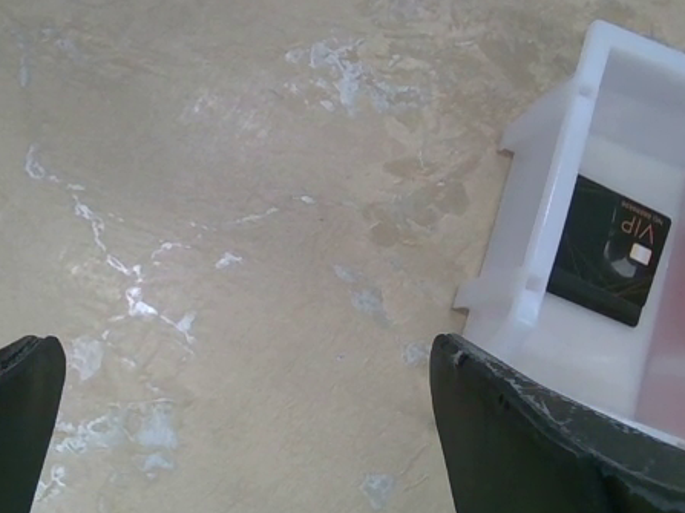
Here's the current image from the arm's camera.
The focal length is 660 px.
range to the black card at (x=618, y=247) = 365 millimeters.
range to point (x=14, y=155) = 313 millimeters.
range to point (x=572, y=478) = 83 millimeters.
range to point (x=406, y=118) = 358 millimeters.
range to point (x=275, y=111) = 343 millimeters.
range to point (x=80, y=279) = 311 millimeters.
